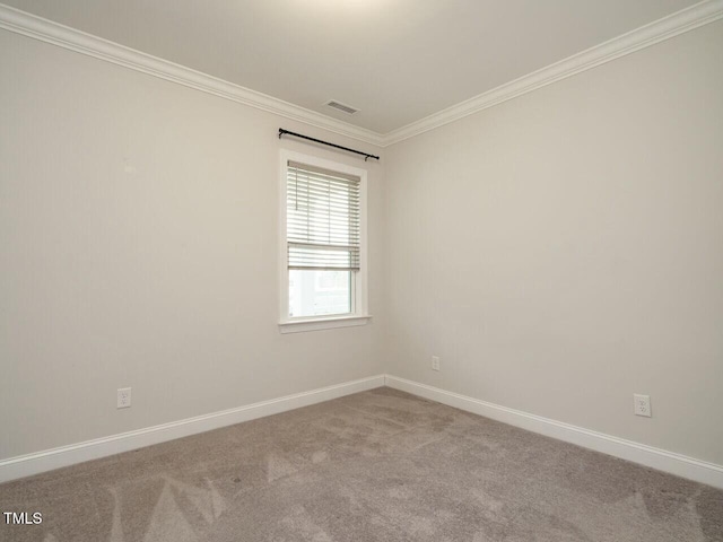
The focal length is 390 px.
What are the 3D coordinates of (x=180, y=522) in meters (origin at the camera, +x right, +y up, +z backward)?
(-0.86, -1.19, -1.87)

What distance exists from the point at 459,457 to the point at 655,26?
9.71ft

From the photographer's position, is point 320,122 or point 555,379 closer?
point 555,379

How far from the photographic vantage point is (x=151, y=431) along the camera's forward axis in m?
2.74

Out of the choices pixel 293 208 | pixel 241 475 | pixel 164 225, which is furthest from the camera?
pixel 293 208

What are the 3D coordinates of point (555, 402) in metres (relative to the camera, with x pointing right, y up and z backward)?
(1.42, -0.97, -2.89)

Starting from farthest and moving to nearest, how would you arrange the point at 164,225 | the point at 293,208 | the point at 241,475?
the point at 293,208 → the point at 164,225 → the point at 241,475

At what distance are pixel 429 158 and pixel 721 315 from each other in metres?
2.53

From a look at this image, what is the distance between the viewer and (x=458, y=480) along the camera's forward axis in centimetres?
227

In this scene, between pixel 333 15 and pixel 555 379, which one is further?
pixel 555 379

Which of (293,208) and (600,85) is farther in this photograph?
(293,208)

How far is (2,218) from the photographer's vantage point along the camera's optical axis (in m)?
2.29

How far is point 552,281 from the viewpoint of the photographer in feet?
9.59

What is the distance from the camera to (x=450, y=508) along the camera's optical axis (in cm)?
199

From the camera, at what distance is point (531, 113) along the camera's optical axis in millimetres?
3070

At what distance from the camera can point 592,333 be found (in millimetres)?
2715

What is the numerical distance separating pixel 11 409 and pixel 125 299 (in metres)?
0.84

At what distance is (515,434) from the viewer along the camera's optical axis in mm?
2941

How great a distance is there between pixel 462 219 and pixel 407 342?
1.38 metres

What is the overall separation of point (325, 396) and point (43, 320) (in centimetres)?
227

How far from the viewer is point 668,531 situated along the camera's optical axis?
180cm

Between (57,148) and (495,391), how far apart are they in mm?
3589

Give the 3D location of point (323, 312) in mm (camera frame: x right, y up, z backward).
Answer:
(-374, -408, -3893)
